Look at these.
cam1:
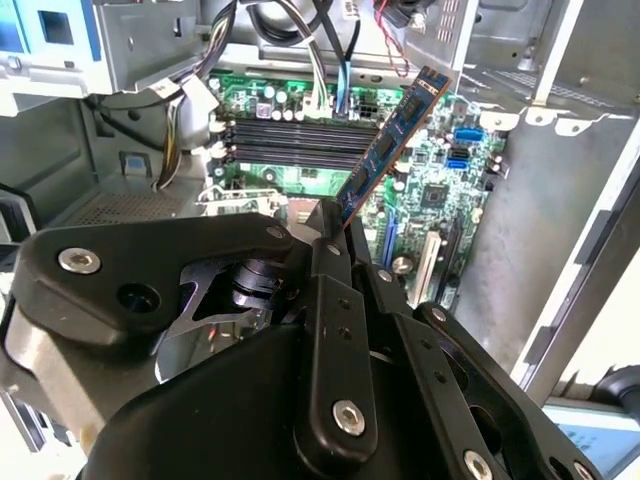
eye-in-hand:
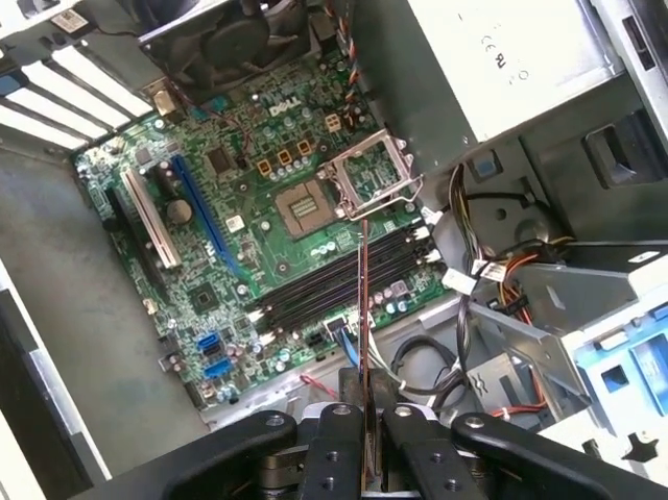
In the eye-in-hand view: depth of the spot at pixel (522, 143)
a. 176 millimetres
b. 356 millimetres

b

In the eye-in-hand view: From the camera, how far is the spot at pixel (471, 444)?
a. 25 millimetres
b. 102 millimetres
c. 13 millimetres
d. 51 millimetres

b

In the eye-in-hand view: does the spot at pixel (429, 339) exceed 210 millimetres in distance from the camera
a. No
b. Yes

b

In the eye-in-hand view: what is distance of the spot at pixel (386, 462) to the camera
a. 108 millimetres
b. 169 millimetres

a

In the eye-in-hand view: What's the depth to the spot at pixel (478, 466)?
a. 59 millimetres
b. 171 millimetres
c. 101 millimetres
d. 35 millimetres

c

